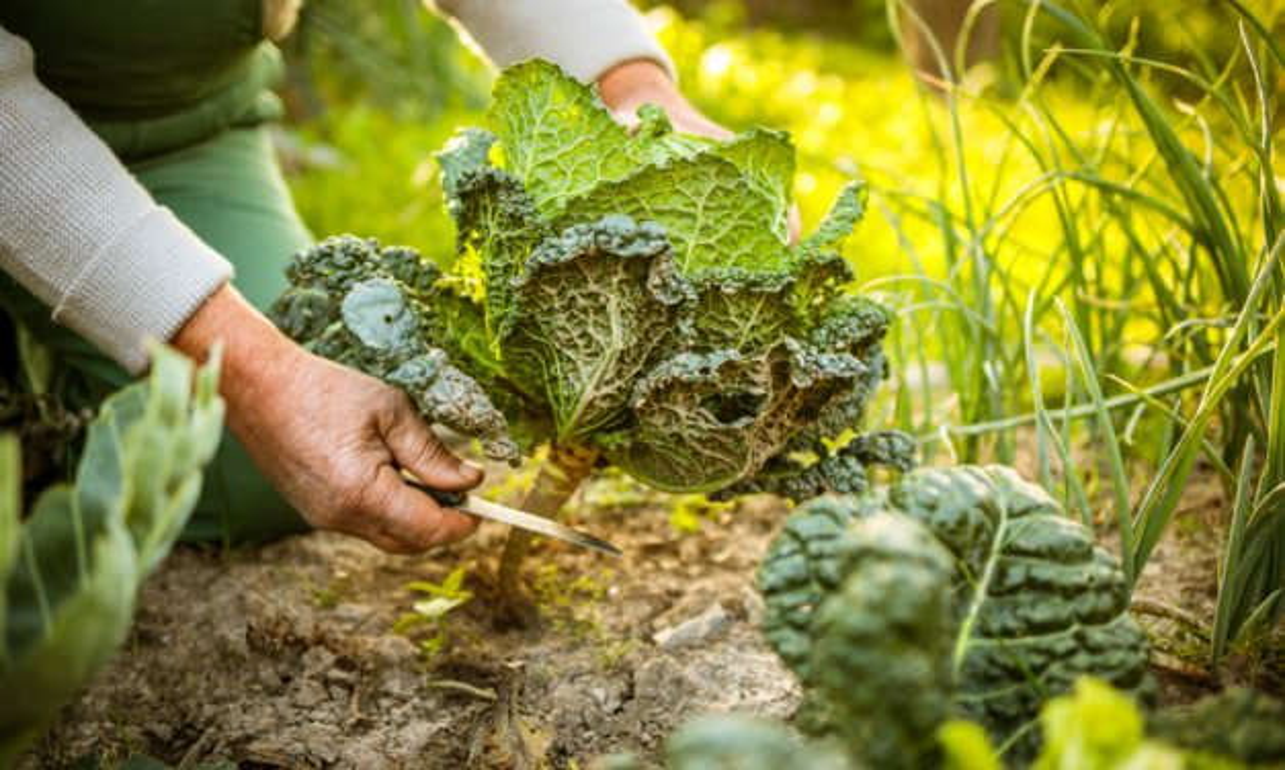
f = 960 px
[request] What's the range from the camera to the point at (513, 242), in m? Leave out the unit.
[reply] 0.44
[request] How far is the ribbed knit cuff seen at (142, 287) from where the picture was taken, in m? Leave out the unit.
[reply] 0.49
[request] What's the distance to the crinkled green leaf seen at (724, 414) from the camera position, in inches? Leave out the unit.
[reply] 18
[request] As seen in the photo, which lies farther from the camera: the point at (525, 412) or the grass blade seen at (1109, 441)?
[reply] point at (525, 412)
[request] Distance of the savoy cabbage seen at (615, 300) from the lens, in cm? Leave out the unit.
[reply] 43
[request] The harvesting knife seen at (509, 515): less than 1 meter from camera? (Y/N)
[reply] Y
